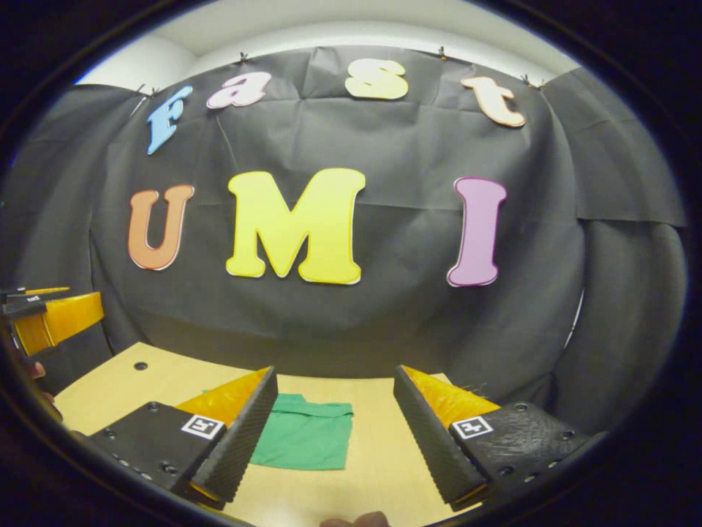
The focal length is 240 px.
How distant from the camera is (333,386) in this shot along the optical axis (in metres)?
0.59

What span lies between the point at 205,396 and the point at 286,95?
32.88 inches

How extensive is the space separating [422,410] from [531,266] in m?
0.68

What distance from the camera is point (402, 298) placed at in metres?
0.56

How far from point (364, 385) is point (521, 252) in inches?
25.04

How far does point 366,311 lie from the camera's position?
562 mm

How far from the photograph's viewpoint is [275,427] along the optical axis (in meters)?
0.38

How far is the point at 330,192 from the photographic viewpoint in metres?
0.55

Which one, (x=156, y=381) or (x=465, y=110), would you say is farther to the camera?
(x=465, y=110)

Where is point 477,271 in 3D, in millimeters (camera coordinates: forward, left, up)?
(535, -325, -20)

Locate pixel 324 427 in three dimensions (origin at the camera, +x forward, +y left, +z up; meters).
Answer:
(0.406, 0.054, -0.424)

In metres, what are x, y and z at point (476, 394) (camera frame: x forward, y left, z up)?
(0.569, -0.421, -0.476)

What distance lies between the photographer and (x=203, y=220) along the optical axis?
0.53 m

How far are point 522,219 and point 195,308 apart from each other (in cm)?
97.3

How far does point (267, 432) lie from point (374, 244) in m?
0.56

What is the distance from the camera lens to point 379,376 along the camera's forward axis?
0.64 meters

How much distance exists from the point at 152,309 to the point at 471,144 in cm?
113.4

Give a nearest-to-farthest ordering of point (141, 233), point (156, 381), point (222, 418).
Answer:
point (222, 418)
point (156, 381)
point (141, 233)

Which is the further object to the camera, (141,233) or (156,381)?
(141,233)

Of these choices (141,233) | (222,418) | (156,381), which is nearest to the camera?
(222,418)

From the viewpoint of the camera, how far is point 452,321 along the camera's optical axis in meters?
0.59

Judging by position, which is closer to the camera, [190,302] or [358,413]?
[358,413]

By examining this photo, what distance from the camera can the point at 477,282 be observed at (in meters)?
0.54
